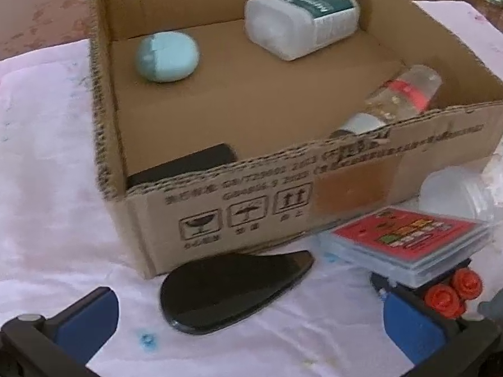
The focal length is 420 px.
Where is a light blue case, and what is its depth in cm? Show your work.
Location: (167, 55)
Opposite edges: (135, 57), (200, 57)
Size in the image = 200 − 135 = 65 px
Real size ≈ 5.0 cm
Distance = focal length × real size / size in the image = 420 × 5.0 / 65 = 32.3 cm
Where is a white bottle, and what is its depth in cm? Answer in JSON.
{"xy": [301, 18], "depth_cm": 30.8}
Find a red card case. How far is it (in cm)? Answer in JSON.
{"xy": [408, 243], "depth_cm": 18.6}
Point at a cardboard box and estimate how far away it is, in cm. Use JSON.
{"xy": [369, 164], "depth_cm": 21.1}
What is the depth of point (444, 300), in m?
0.195
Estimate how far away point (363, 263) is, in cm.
20.3
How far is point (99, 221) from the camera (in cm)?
24.8
